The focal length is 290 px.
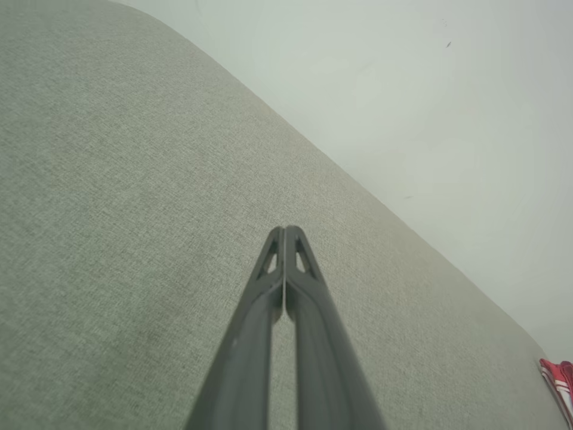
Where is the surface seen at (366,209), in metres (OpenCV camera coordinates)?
(0.107, -0.007, 0.390)

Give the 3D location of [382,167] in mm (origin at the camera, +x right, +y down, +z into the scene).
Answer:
(206, -102, 629)

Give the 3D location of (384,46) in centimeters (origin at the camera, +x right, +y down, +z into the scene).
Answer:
(17.3, -29.7, 51.8)

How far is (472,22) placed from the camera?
0.480m

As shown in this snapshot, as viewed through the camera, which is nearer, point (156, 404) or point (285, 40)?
point (156, 404)

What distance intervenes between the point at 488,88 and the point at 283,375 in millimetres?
601

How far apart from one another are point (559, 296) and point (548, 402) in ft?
1.511

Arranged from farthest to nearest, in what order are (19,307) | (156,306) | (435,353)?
(435,353), (156,306), (19,307)

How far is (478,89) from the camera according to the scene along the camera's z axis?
1.728ft

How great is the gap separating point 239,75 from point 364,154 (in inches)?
11.90

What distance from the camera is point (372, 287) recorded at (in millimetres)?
275

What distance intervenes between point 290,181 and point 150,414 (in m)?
0.228

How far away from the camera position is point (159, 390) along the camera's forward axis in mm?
134

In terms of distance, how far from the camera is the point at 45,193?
0.154 m

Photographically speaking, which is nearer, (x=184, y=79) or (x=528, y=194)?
(x=184, y=79)

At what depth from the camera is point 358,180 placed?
652 millimetres

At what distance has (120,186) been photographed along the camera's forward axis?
18.2 cm

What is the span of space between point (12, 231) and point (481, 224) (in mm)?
780

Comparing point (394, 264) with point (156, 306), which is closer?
point (156, 306)

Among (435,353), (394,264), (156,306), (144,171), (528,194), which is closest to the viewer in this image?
(156,306)

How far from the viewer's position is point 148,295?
0.507 ft

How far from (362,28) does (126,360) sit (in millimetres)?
583

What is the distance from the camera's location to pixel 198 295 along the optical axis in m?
0.171
